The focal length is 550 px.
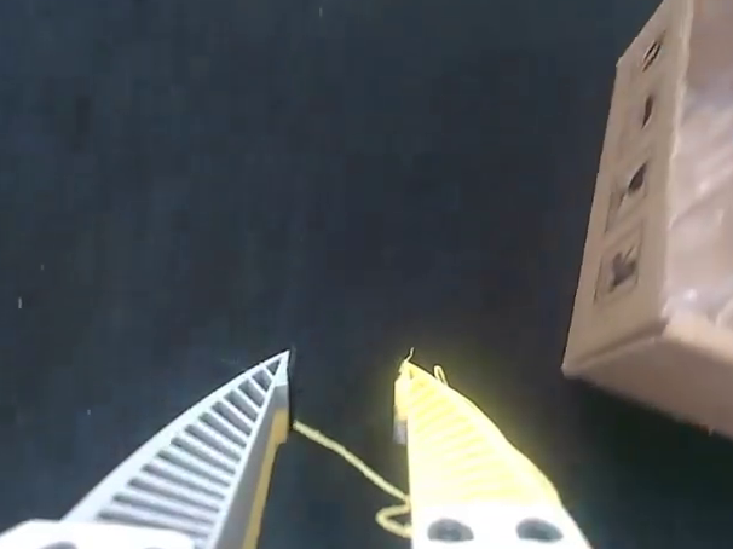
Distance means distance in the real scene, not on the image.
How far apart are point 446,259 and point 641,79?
0.315 feet

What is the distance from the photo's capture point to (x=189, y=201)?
18.2 cm

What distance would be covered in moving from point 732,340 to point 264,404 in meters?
0.110

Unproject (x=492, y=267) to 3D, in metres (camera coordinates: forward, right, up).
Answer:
(0.190, 0.043, 0.002)

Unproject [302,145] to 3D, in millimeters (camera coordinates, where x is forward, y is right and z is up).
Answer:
(197, -23, 46)

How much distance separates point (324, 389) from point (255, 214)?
0.063 metres

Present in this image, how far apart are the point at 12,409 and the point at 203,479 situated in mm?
98

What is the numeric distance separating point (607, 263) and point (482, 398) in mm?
57

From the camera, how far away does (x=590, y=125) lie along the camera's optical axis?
0.720ft

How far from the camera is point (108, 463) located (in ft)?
0.492

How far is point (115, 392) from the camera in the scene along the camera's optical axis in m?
0.157

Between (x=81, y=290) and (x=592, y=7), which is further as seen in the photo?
(x=592, y=7)

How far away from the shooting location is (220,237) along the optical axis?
17.9 centimetres

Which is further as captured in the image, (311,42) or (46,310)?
(311,42)

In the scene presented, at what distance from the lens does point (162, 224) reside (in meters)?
0.178

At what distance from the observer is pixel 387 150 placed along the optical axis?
201mm

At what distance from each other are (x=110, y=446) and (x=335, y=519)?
6.5 centimetres

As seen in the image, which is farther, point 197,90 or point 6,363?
point 197,90

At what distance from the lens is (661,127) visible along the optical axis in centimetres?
16.8

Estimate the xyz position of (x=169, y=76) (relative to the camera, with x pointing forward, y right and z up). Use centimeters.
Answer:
(19.9, -7.2, 7.3)

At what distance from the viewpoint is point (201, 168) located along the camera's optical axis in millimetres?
187
